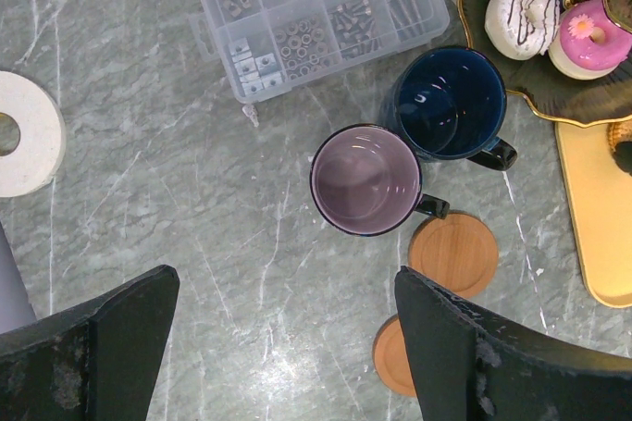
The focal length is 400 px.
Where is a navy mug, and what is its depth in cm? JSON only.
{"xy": [446, 101], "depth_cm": 38.5}
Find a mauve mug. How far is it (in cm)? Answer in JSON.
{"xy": [365, 178], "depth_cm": 39.6}
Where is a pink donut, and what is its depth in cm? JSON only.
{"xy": [596, 55], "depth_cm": 35.5}
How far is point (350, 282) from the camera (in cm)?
40.9
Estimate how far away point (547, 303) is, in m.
0.413
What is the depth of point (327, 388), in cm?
41.9
